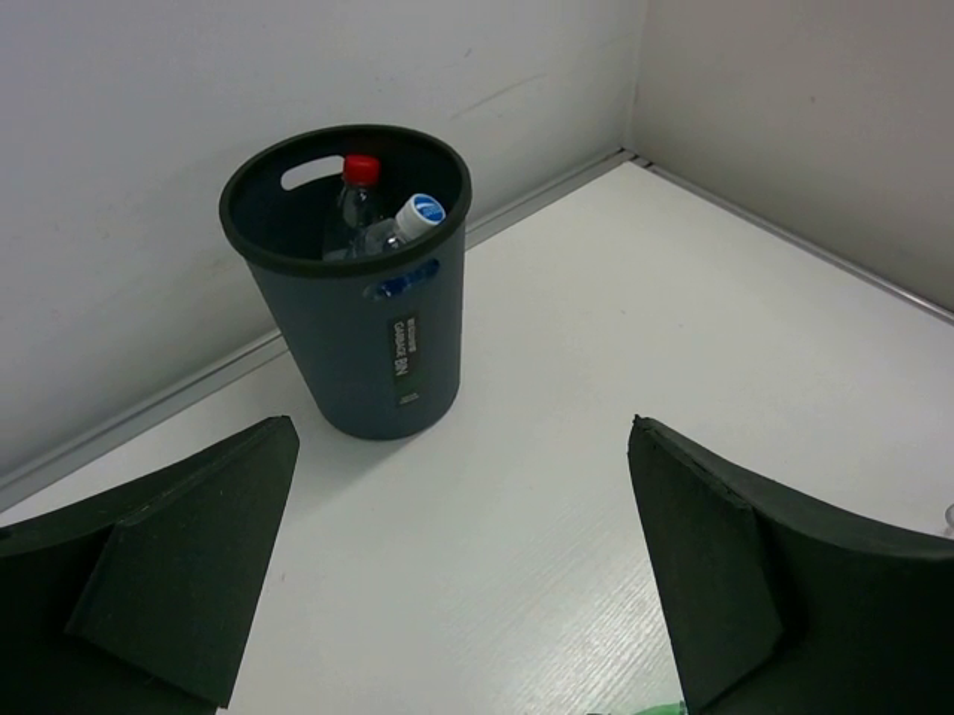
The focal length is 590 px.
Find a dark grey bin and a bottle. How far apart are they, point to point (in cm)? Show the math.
Dark grey bin: at (379, 358), depth ≈ 47.9 cm
Bottle: at (355, 212), depth ≈ 53.3 cm
Gap in the image plane ≈ 13.7 cm
Depth gap = 53.3 − 47.9 = 5.4 cm
Total distance = √(gap in the image plane² + depth gap²) = √(13.7² + 5.4²) = 14.7 cm
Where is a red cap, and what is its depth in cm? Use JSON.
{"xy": [362, 170], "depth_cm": 51.7}
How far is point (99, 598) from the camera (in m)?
0.075
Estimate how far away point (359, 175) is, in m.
0.519
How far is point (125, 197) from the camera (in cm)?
54.0
